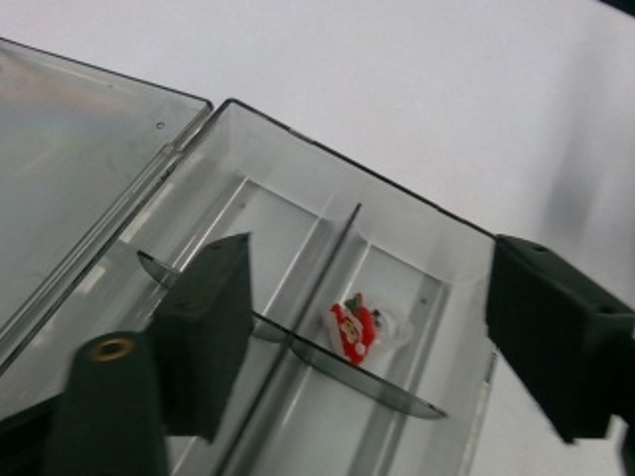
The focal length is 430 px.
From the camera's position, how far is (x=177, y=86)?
0.719ft

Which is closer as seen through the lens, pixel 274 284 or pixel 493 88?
pixel 274 284

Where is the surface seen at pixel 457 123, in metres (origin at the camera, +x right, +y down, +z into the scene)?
(0.080, -0.065, 0.243)

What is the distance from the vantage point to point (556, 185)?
0.778ft

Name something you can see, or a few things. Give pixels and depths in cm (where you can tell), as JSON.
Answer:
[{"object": "thin divider", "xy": [296, 344], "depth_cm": 15.6}, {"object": "smoky clear box", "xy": [427, 225]}]

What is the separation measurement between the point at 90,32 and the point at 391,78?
0.162 metres

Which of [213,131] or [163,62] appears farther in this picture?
[163,62]

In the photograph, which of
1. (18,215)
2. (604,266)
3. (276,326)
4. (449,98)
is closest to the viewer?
(276,326)

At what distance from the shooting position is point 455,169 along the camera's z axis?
0.228 metres

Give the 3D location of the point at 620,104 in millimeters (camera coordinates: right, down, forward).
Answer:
(202, -90, 278)

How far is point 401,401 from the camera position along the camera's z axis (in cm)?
15.6

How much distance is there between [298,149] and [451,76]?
143 mm

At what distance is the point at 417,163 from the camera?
0.740ft

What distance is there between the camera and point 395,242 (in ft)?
0.628

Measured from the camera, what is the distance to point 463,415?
17.4cm

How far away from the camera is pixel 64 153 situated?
187 millimetres

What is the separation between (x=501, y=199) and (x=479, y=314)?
0.222 feet

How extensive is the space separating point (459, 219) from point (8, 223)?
0.174 m
